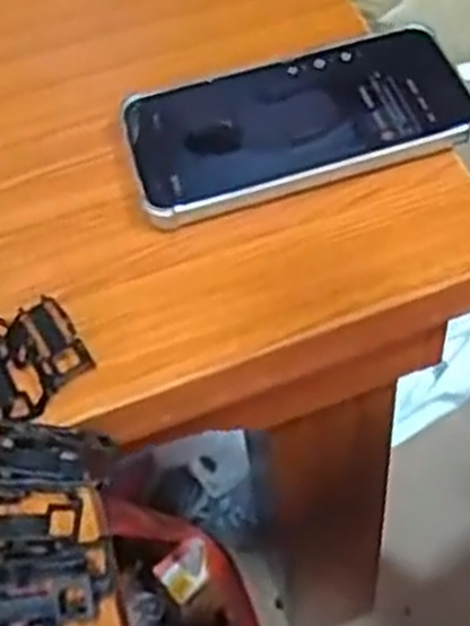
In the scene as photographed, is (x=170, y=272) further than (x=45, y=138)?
No

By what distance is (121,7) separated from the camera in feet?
1.643

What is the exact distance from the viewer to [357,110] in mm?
424

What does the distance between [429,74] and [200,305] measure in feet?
0.530

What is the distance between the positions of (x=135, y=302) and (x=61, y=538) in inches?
3.96

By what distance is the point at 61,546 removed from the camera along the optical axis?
0.343m

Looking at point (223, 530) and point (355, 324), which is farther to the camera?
point (223, 530)

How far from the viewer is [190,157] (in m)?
0.418

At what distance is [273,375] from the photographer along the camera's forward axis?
0.398 metres

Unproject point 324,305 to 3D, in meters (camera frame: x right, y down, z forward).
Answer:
(0.039, -0.004, 0.389)

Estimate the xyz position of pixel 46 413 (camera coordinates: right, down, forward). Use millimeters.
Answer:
(-73, 37, 374)

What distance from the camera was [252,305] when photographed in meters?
0.392

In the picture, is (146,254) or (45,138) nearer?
(146,254)

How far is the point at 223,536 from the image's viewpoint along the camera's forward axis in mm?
902

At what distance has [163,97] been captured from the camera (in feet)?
1.438

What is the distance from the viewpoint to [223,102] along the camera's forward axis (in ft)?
1.423

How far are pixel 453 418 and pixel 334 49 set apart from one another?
61.5 cm

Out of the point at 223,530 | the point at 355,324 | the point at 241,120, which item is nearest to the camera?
the point at 355,324

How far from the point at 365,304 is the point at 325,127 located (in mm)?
91

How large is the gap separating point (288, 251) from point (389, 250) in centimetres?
4.5

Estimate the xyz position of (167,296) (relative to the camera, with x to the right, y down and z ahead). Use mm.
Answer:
(-29, -8, 400)

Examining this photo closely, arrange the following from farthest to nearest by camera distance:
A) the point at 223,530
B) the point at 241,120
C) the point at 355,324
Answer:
the point at 223,530 → the point at 241,120 → the point at 355,324

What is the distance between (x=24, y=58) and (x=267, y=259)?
0.201m
